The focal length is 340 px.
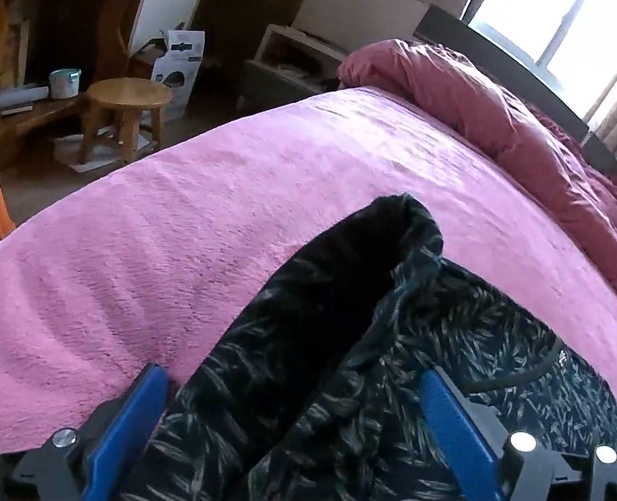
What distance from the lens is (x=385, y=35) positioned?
1.286 meters

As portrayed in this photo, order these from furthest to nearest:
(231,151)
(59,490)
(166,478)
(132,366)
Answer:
(231,151) > (132,366) > (166,478) > (59,490)

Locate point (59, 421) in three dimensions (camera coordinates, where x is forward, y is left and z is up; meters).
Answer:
(0.069, 0.072, -0.048)

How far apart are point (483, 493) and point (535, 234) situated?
1.472 ft

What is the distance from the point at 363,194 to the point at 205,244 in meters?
0.126

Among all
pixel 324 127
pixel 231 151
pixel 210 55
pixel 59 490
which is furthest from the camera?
pixel 210 55

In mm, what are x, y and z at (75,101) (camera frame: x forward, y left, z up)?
(733, 653, 450)

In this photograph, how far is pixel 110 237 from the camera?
0.412 ft

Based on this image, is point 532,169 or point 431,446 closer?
point 431,446

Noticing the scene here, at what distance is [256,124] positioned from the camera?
0.839ft

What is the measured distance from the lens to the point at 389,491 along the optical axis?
8.7cm

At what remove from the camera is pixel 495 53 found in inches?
46.23

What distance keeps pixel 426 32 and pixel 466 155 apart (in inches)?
43.76

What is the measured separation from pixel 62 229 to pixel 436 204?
0.268m

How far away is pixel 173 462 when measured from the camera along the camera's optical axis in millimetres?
72

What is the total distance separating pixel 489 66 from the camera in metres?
1.200

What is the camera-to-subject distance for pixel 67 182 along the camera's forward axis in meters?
0.722

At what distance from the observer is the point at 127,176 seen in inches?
6.26

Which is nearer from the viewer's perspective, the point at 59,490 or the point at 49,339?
the point at 59,490

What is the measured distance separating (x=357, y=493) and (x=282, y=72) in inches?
56.16

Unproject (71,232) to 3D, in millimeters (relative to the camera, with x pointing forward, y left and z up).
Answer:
(120, 101, 10)

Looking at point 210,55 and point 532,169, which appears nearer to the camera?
point 532,169

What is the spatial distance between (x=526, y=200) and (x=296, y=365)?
0.637m
